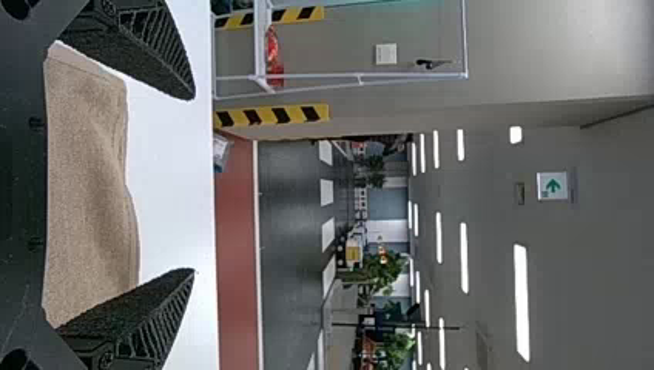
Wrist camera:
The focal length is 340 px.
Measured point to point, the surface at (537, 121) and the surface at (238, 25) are 2.2 metres apart.
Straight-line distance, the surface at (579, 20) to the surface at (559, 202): 1.7 metres.
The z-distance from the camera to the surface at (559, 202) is 3.0 metres.
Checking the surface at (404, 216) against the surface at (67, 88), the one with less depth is the surface at (67, 88).
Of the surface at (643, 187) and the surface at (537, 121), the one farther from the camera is the surface at (537, 121).
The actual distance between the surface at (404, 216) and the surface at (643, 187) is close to 7.2 metres.
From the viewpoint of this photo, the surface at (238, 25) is 2.1 metres away.
